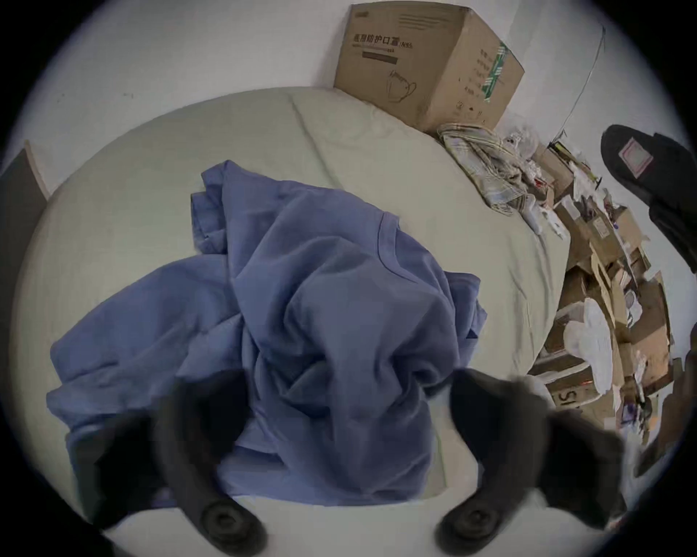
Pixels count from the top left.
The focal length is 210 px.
whether pixel (361, 156) is farther from the viewer than pixel (382, 113)
Options: No | Yes
-> No
I'd like the distance from the camera to pixel (395, 111).
Options: 145.8 cm | 55.0 cm | 89.5 cm
-> 55.0 cm
How far is pixel (198, 218) from me, looking through this camera?
Options: 84.7 cm | 39.0 cm | 17.9 cm
-> 17.9 cm
Let me check the distance from pixel (395, 111) to pixel (503, 273).
Options: 197.5 cm | 65.3 cm | 94.4 cm | 136.6 cm
-> 65.3 cm
How far does the camera sit from pixel (403, 153)?
Options: 17.1 cm | 8.1 cm | 76.7 cm | 36.2 cm
-> 36.2 cm
Work out whether pixel (253, 315) or pixel (503, 273) is the more distant one.
Options: pixel (503, 273) | pixel (253, 315)
-> pixel (503, 273)
What is the true 3D distance from pixel (198, 218) to pixel (403, 153)?
Options: 17.4 cm | 38.0 cm | 7.9 cm
-> 38.0 cm
